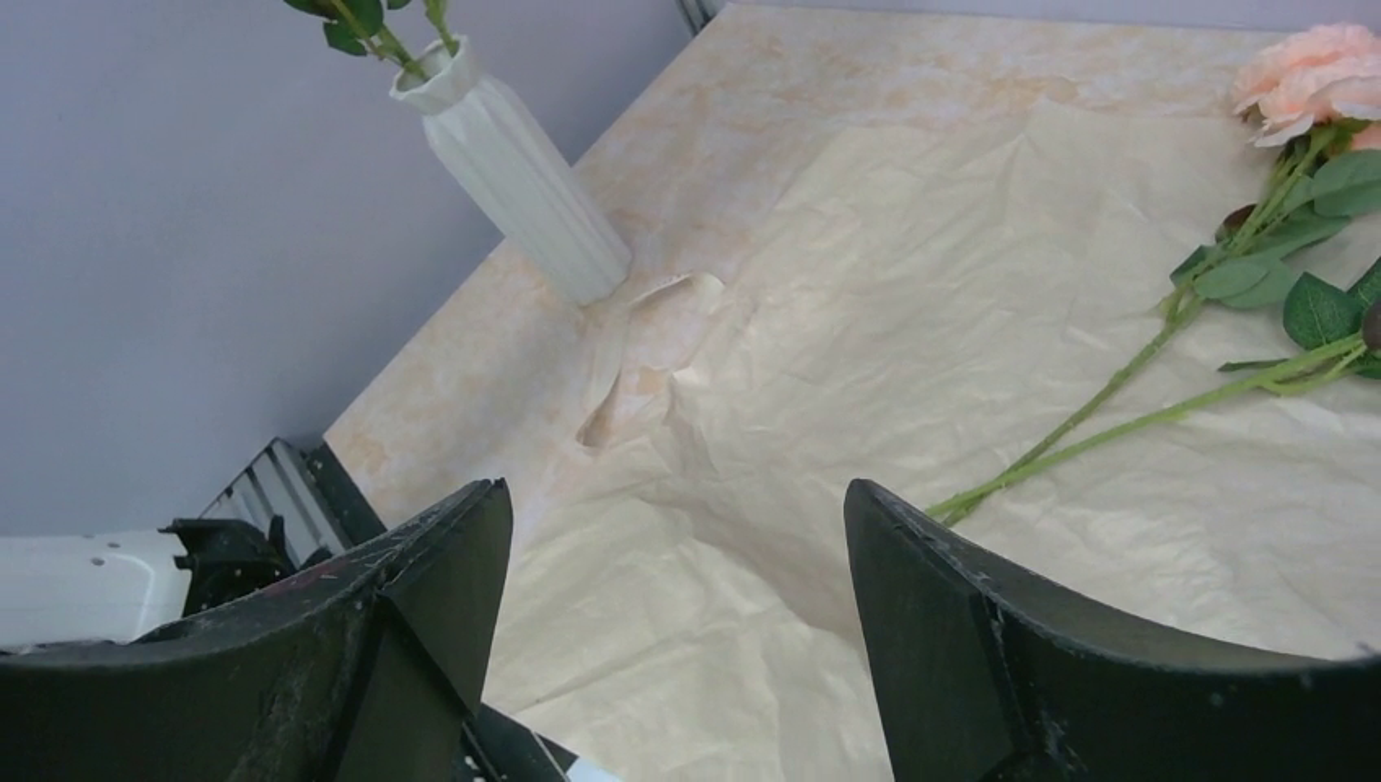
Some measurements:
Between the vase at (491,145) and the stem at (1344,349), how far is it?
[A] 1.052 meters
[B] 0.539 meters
B
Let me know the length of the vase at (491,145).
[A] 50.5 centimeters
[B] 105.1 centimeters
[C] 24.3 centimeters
C
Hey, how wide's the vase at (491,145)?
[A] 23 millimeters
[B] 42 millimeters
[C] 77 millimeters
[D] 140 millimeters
C
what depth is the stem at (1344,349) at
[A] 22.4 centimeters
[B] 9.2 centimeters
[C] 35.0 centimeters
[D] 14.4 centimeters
C
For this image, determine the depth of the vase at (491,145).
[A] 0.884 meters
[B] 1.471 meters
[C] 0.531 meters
C
